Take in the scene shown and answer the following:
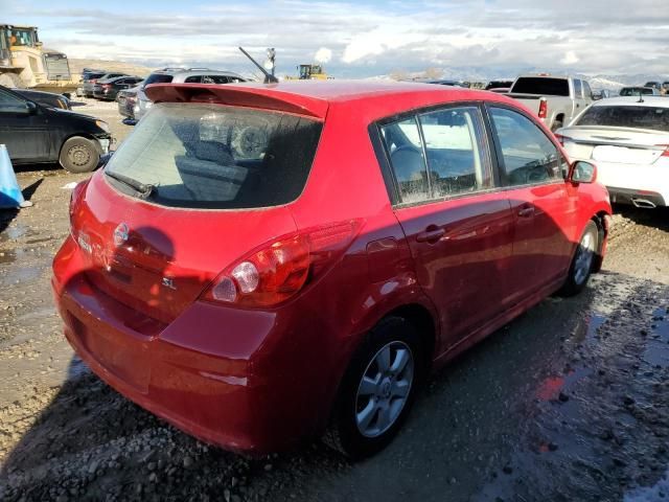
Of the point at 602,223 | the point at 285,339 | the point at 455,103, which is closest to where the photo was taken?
the point at 285,339

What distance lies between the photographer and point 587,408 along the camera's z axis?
322cm

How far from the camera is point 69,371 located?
3.38m

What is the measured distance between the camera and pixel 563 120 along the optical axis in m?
14.4

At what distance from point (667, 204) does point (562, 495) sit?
17.2 ft

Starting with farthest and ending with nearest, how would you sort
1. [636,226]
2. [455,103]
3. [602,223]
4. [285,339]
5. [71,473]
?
[636,226]
[602,223]
[455,103]
[71,473]
[285,339]

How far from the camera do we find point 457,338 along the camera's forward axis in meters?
3.11

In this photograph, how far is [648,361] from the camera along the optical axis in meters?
3.79

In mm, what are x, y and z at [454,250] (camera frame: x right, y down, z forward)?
(619, -3, 2830)

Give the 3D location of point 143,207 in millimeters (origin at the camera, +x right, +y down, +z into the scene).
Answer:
(-835, -190, 2396)

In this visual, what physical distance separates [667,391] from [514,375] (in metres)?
0.93

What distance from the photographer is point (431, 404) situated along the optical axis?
318 centimetres

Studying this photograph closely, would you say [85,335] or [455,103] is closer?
[85,335]

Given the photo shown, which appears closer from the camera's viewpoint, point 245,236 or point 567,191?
point 245,236

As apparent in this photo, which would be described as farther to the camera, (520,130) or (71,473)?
(520,130)

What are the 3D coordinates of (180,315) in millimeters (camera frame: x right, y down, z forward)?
(-610, 254, 2166)

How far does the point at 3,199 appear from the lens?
706 centimetres

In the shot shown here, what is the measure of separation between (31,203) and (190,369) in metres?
6.56

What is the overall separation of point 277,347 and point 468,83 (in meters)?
30.7

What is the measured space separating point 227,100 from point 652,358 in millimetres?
3336

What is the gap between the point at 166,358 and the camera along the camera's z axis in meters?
2.15

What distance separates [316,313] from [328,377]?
30cm

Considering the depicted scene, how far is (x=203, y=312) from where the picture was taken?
2.11 meters
